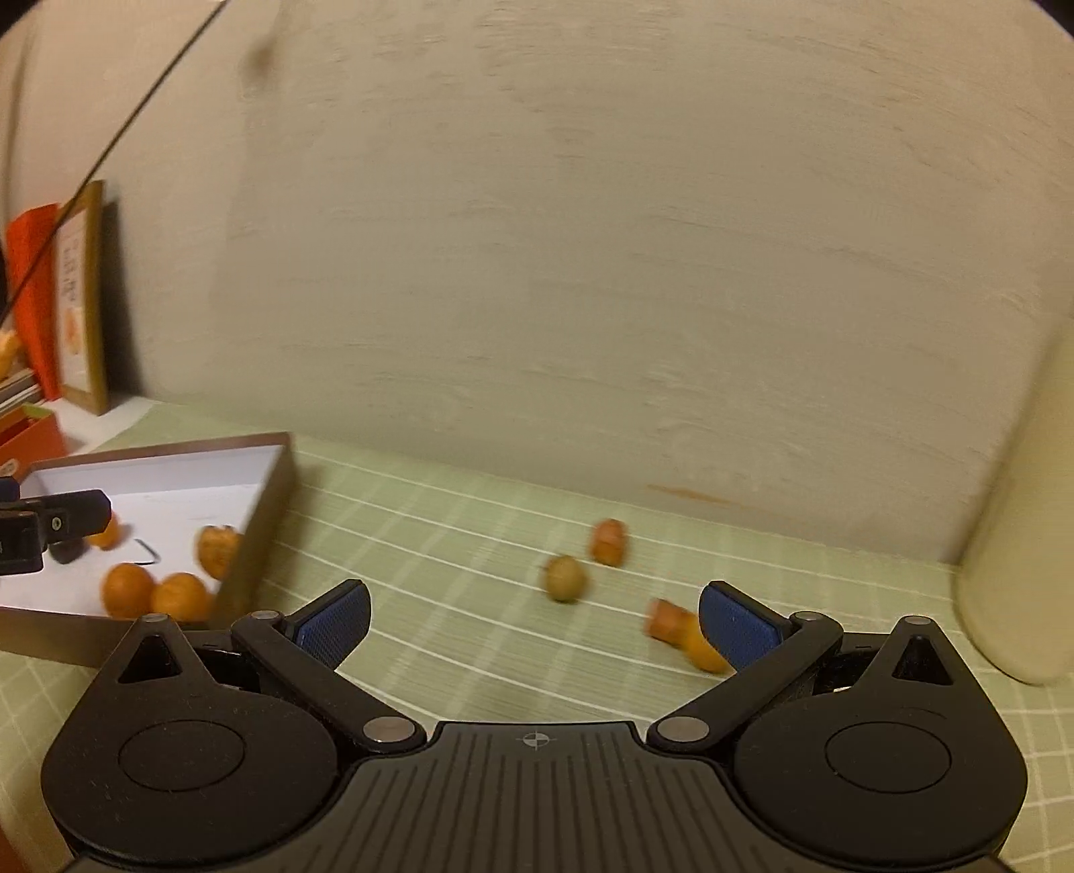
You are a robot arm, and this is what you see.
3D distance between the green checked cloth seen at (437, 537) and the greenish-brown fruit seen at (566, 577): 4.1 in
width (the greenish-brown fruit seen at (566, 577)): 1.1 in
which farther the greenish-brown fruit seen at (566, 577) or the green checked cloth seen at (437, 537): the green checked cloth
